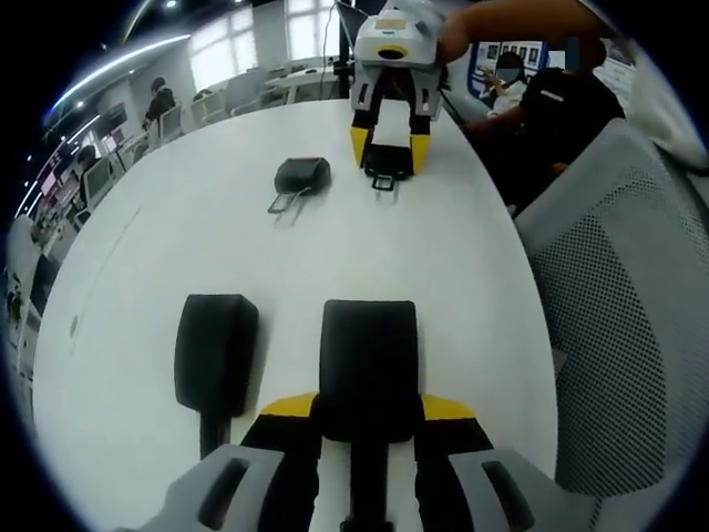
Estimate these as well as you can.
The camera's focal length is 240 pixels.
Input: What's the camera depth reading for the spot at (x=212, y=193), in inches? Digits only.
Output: 9.4
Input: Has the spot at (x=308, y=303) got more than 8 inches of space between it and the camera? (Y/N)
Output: N
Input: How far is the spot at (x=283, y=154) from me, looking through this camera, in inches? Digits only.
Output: 11.2
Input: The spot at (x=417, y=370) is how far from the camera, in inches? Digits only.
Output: 3.9
